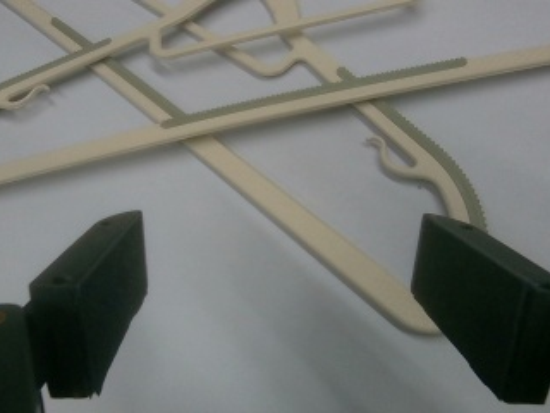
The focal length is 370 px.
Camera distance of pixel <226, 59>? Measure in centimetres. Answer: 21.1 centimetres
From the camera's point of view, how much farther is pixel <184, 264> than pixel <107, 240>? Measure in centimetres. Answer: 8.1 centimetres
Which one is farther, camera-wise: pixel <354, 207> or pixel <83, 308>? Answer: pixel <354, 207>
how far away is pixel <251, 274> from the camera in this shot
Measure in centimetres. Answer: 15.4 centimetres
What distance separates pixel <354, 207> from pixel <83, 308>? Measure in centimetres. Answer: 12.5 centimetres
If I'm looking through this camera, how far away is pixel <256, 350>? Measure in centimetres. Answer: 14.0 centimetres
